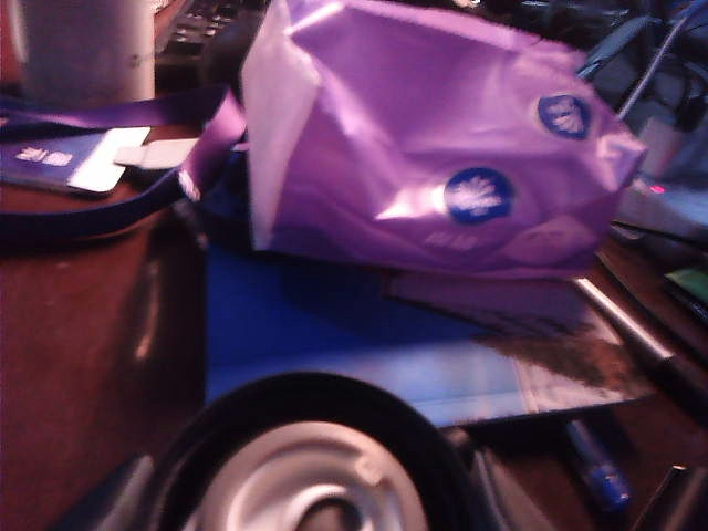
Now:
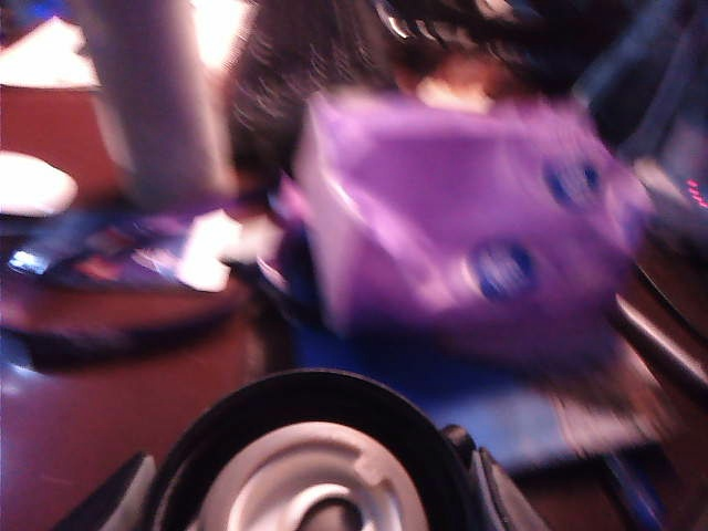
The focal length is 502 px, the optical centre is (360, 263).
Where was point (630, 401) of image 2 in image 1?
[599, 372]
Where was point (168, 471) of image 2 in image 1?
on the gripper
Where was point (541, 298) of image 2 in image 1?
[513, 238]
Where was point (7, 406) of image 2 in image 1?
out of view
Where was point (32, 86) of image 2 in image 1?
out of view
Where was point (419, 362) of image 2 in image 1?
[360, 303]
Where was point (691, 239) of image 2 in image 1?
[647, 230]
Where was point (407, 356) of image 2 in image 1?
[346, 296]
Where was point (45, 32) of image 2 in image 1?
out of view
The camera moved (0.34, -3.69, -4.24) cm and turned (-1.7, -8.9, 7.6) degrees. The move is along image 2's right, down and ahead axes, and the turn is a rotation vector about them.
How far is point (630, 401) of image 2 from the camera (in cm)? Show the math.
Match in image 1: (599, 372)
Lens distortion: small
Corrected for the turn = (599, 372) rotated by (1.7, 8.9, -7.6) degrees = (714, 325)
Parallax in x = 714 - 630 = 84 px
Pixels from centre = 714 - 360 = 354 px
Depth = (focal length * move right - pixels from centre * move ahead) / parallax = (502 * 0.34 - 354 * (-4.24)) / 84 = (170.68 - (-1500.96)) / 84 = 1671.64 / 84 = 19.9 cm
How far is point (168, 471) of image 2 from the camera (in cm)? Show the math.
Match in image 1: it moves with the camera, so can't triangulate
Depth by eye ~ 9.5 cm
